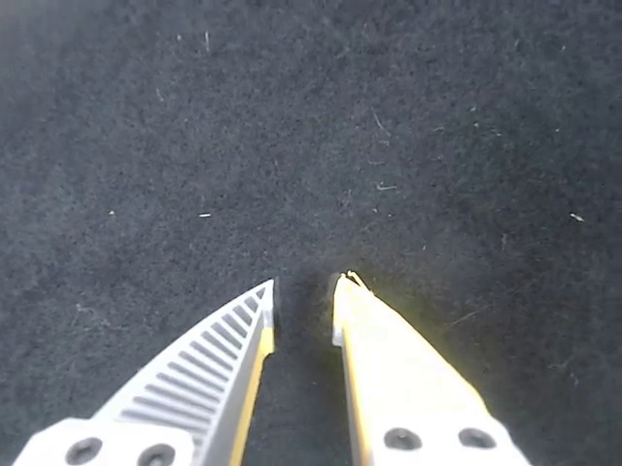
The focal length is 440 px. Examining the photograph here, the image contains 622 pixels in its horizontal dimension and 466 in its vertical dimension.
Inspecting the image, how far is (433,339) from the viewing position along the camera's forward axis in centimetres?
14.1

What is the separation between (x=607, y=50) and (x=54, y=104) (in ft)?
0.547

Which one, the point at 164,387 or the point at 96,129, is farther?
the point at 96,129

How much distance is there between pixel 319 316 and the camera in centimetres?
13.8

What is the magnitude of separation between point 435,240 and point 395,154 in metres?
0.030

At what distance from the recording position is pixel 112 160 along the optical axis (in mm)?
130

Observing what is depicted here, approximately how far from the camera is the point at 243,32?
0.129 meters

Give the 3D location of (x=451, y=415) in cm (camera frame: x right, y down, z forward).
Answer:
(2.7, 3.3, 7.8)

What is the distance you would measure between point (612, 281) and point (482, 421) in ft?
0.318

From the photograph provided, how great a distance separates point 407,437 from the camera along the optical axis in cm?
7.5

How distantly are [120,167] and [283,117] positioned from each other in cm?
5.0

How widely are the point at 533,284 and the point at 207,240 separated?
0.338 ft

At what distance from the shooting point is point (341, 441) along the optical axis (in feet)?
0.466

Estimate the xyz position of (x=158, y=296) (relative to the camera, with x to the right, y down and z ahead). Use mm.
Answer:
(-43, 21, 134)

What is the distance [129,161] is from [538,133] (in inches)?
4.88

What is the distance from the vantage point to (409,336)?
102mm

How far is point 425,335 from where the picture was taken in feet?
0.460

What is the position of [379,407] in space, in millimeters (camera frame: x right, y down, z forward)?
(14, 33, 81)

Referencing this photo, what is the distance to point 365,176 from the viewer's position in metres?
0.135

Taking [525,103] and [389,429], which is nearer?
[389,429]
